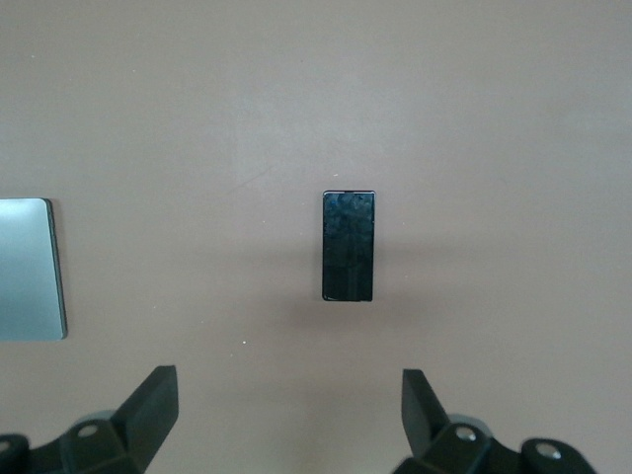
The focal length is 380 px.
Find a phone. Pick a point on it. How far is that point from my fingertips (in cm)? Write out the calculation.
Where the fingertips would meet: pixel (293, 377), depth ≈ 16.4 cm
Phone: pixel (348, 209), depth ≈ 52.8 cm
Ahead = object depth − fingertip depth = 52.8 − 16.4 = 36.4 cm
Right of the fingertips ≈ 5.2 cm
Down from the fingertips ≈ -9.9 cm
Distance = √(ahead² + right² + down²) = √(36.4² + 5.2² + (-9.9)²) = 38.1 cm
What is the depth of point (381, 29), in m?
0.501
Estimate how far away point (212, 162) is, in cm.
53.1
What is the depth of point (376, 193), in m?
0.532
